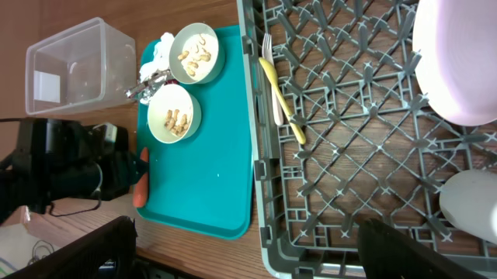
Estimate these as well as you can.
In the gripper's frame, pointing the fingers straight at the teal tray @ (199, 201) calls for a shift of 10.0 cm to the left and 26.6 cm down.
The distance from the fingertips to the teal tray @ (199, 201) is 44.9 cm.
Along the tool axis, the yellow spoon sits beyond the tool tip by 33.9 cm.
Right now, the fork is 39.7 cm from the gripper tips.
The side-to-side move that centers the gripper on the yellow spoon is 3.5 cm to the right.
